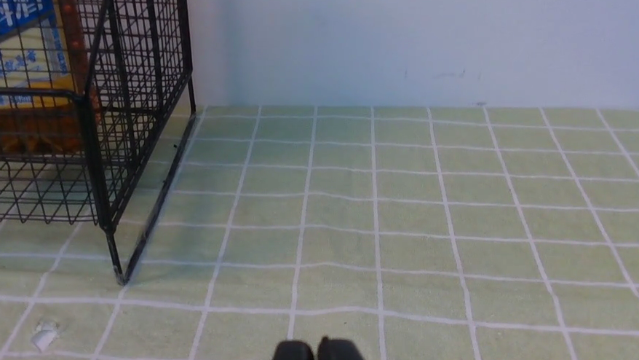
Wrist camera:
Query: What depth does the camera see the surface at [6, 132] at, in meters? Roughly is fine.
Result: The depth is 0.43m.
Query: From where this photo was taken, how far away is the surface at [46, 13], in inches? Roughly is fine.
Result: About 16in from the camera.
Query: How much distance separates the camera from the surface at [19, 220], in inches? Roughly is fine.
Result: Approximately 17in.
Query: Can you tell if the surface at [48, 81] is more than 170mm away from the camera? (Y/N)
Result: Y
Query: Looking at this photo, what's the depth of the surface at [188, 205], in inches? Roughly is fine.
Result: Close to 18in.
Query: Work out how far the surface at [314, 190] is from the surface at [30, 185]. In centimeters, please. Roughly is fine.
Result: About 20cm, straight-line.
